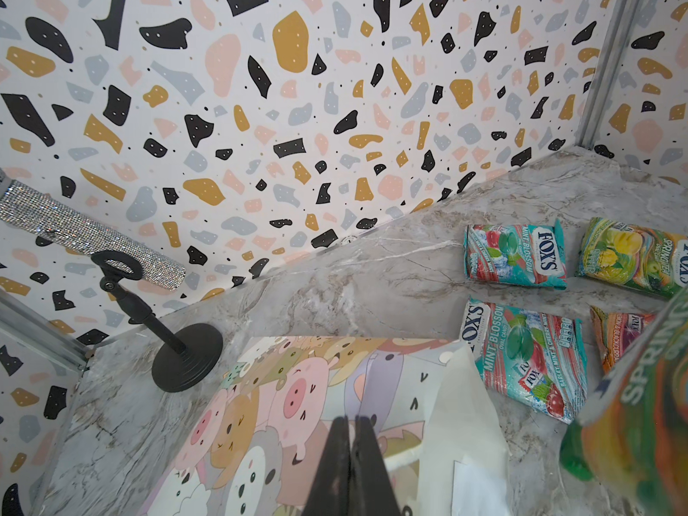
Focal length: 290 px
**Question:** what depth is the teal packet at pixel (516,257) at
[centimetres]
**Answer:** 43.6

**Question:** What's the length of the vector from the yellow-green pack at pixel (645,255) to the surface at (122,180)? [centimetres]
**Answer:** 77.6

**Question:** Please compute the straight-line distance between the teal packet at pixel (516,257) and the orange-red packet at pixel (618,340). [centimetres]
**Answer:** 15.9

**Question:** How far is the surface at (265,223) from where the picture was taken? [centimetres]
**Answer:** 57.5

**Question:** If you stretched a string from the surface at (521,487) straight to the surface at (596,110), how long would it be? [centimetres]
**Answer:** 75.0

